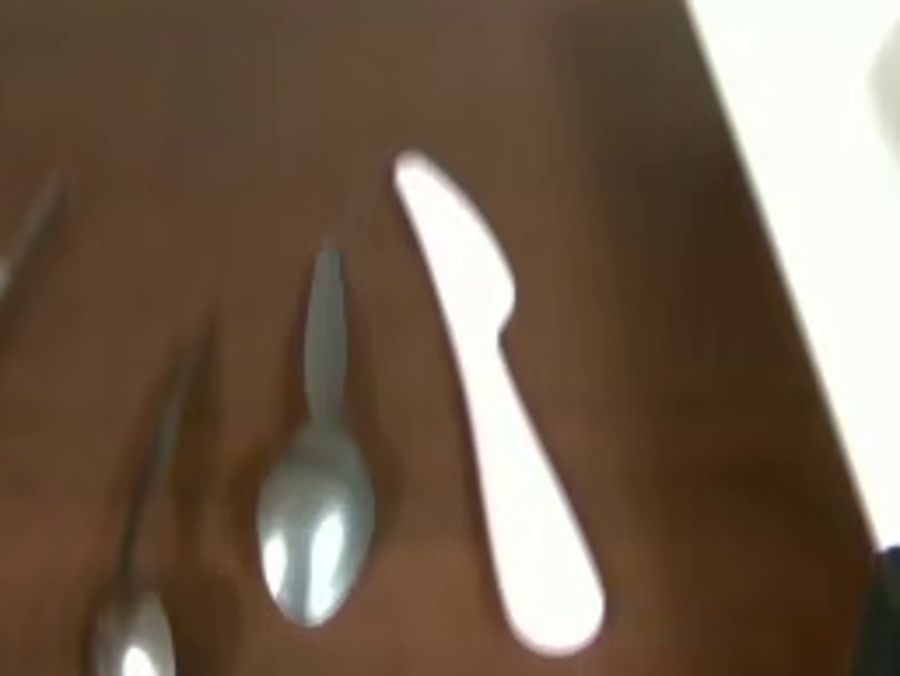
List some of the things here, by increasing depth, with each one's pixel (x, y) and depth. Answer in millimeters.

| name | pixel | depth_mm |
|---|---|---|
| white plastic knife | [551, 590] | 261 |
| metal spoon | [316, 506] | 273 |

